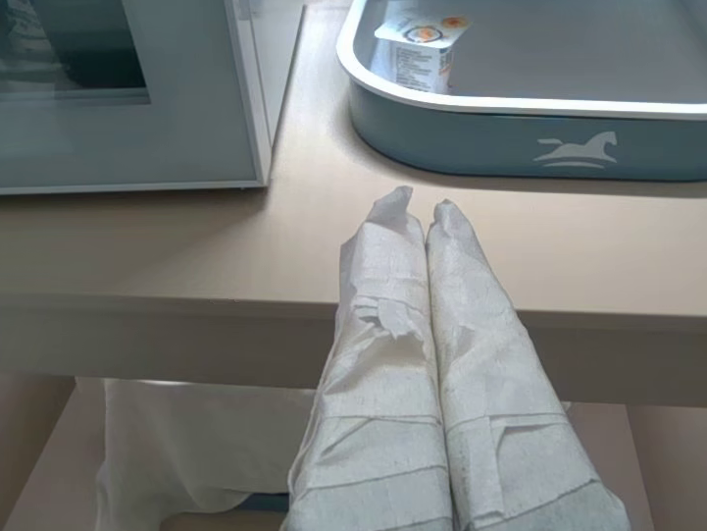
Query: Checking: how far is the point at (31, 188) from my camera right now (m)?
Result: 0.461 meters
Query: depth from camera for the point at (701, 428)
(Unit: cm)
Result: 65.3 centimeters
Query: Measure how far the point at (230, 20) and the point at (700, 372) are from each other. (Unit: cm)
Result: 36.7 centimeters
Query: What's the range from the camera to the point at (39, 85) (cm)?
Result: 40.8 centimeters
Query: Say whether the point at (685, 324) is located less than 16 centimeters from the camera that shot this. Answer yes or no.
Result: No
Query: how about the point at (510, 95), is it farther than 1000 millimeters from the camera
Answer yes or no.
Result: No
